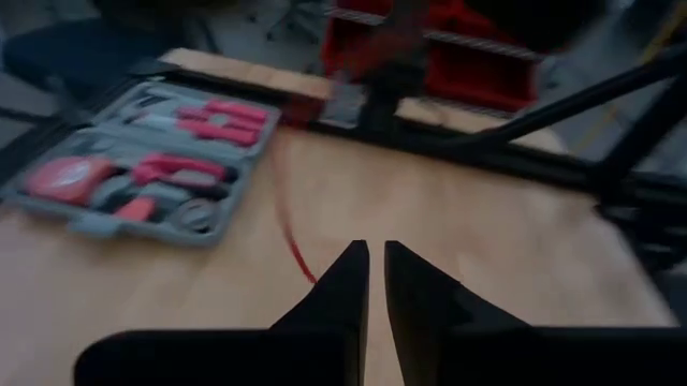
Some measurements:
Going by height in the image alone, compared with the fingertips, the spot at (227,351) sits lower.
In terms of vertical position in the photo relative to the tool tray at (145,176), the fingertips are further down.
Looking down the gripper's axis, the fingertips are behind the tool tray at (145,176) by 25.8 centimeters.
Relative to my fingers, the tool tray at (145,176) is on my left.
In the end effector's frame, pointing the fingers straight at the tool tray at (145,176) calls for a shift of 22.6 centimeters left and 5.1 centimeters down.
